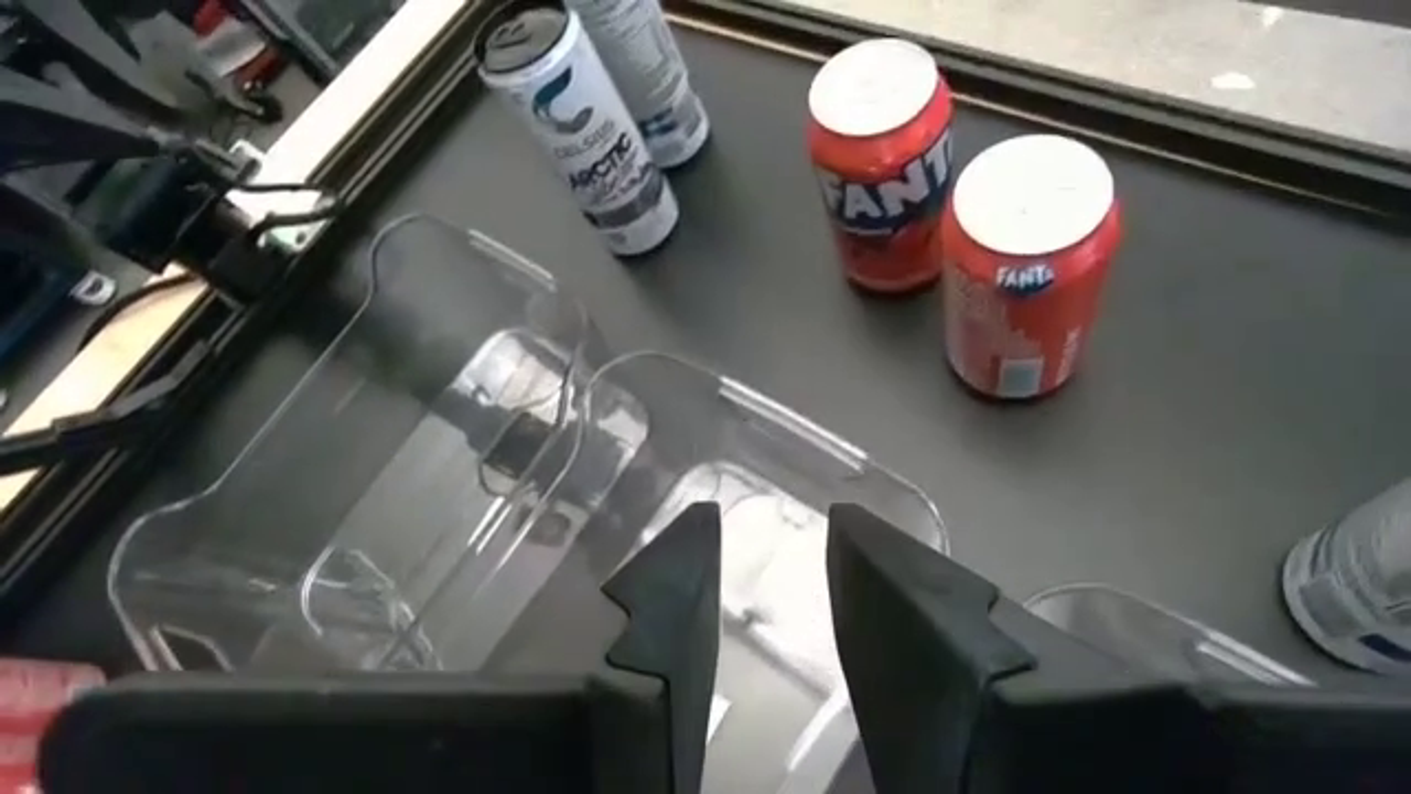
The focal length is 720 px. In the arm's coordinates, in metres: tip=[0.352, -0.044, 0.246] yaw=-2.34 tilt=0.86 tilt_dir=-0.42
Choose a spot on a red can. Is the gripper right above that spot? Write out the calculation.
Red can: at (878, 95)
Where the gripper would land: (935, 662)
Offset right in the image ≈ 0.014 m (measured in the arm's xy plane; from this camera angle, the point appears left of the landing spot)
Offset up in the image ≈ 0.220 m
Image right, in the arm's axes = (cos(yaw), sin(yaw)) = (cos(-2.34), sin(-2.34)) = (-0.696, -0.718)
Image up, in the arm's axes = (-sin(yaw), cos(yaw)) = (0.718, -0.696)
Move = offset right × image right + offset up × image up = 0.014 × (-0.696, -0.718) + 0.220 × (0.718, -0.696) = (0.148, -0.163) m
New position = tip + move = (0.352, -0.044) + (0.148, -0.163) = (0.500, -0.207) m
Distance to move = √(0.148² + (-0.163)²) = 0.220 m
Lined up (within 0.02 m)? 0.220 ≥ 0.02, so no
